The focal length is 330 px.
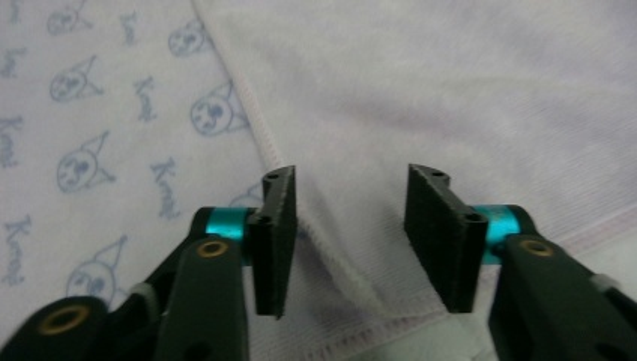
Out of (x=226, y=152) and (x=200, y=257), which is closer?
(x=200, y=257)

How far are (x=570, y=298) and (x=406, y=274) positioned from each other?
4.9cm

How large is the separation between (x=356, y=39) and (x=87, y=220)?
137 mm

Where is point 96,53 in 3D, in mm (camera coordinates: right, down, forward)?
(-115, -66, 168)

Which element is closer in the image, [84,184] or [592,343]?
[592,343]

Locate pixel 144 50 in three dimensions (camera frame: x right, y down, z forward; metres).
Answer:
(-0.088, -0.066, 0.165)

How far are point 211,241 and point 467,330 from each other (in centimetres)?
7.8

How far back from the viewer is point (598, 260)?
105 millimetres

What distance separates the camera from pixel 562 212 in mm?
112

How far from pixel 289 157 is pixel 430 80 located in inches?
2.71

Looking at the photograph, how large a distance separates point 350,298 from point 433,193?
0.153 feet

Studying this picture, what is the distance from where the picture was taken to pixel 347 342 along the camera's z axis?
10.1 cm

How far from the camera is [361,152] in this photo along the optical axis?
128mm

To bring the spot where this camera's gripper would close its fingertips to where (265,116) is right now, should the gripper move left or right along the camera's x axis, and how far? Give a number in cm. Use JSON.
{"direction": "left", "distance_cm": 3.1}

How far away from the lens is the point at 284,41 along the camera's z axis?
6.18 inches

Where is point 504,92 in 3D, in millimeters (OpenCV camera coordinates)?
(76, -36, 133)

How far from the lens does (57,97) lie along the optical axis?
6.16 inches

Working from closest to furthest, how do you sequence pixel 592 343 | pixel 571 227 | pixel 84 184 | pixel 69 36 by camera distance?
1. pixel 592 343
2. pixel 571 227
3. pixel 84 184
4. pixel 69 36

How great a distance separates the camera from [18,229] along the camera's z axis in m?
0.126

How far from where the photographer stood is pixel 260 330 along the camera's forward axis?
0.104m

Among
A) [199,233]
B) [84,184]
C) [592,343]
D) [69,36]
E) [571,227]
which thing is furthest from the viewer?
[69,36]

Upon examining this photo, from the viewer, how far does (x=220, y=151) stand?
133 millimetres

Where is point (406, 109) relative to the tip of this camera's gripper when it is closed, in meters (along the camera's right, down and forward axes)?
(0.028, -0.036, 0.022)

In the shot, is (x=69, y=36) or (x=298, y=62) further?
(x=69, y=36)

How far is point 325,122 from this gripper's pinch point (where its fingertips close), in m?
0.039

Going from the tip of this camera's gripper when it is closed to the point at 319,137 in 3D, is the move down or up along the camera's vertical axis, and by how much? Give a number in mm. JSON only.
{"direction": "up", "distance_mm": 24}
